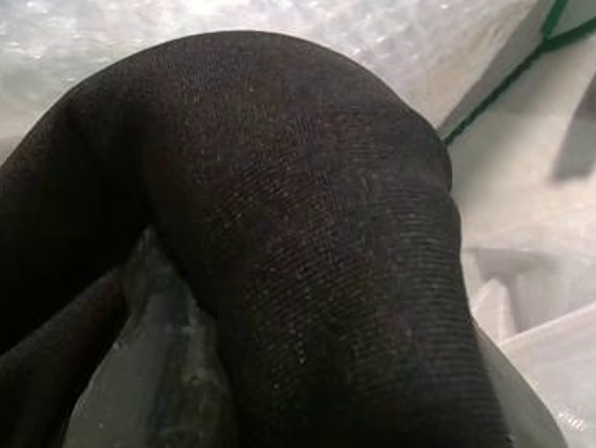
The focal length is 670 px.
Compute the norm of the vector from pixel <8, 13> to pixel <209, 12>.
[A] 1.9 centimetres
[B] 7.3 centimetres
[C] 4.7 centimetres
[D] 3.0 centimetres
[C]
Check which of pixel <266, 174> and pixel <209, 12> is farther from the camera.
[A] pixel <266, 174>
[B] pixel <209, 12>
[B]
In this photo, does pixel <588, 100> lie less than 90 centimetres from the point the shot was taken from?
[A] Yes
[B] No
[A]
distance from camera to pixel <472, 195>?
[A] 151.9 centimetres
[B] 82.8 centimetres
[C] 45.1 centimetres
[C]
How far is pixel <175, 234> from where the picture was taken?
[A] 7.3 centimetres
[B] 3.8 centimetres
[A]
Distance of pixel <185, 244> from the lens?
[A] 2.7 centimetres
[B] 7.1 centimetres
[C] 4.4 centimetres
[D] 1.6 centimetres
[B]
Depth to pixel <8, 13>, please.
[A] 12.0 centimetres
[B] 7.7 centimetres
[A]
